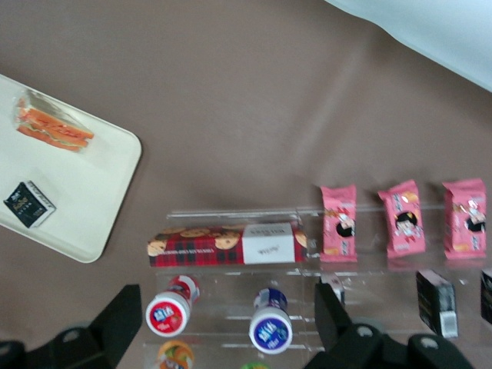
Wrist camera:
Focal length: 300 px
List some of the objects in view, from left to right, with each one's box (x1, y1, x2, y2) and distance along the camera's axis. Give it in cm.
white tray: [0, 75, 141, 263]; 55.7 cm
black small box: [4, 181, 55, 228]; 53.7 cm
wrapped sandwich: [14, 90, 94, 151]; 47.5 cm
white cap bottle: [145, 275, 199, 337]; 38.4 cm
red cookie box: [147, 222, 307, 267]; 42.9 cm
clear acrylic display rack: [156, 204, 492, 369]; 53.3 cm
white cap bottle: [249, 288, 293, 354]; 37.8 cm
pink snack packet: [320, 184, 357, 262]; 46.4 cm
light blue plastic object: [325, 0, 492, 91]; 41.3 cm
pink snack packet: [378, 180, 426, 259]; 45.8 cm
black small box: [416, 270, 458, 338]; 38.8 cm
pink snack packet: [443, 178, 486, 259]; 44.9 cm

